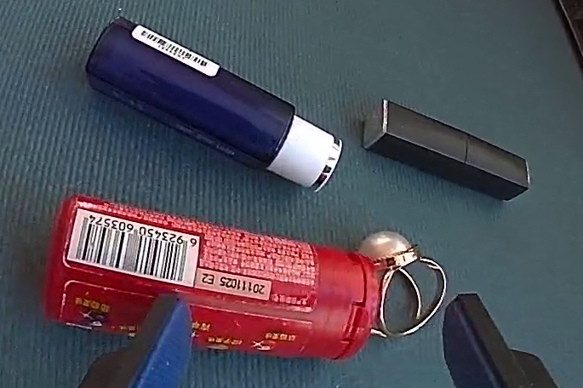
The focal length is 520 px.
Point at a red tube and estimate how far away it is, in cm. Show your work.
Pixel: (277, 295)
Opposite edges: (203, 346), (223, 227)
Size in pixels = sqrt((223 - 203)^2 + (346 - 227)^2) = 121 px
True size: about 3.2 cm
Depth = focal length * true size / size in pixels = 520 * 3.2 / 121 = 13.8 cm
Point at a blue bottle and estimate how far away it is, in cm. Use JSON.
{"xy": [134, 65], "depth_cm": 15.1}
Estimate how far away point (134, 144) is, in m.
0.167
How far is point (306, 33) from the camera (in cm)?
23.2
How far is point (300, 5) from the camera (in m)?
0.241
